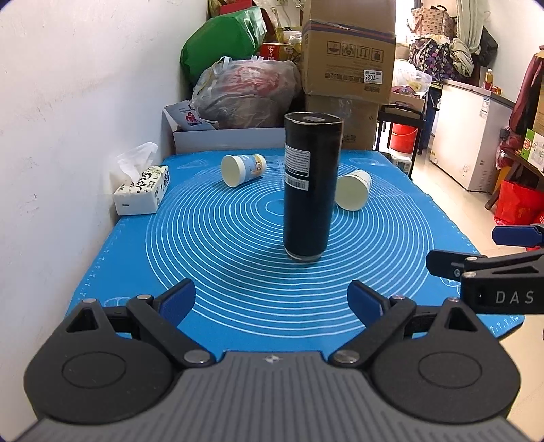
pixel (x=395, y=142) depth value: 2.182 meters
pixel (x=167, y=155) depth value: 0.745 meters
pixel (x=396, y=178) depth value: 0.607 meters
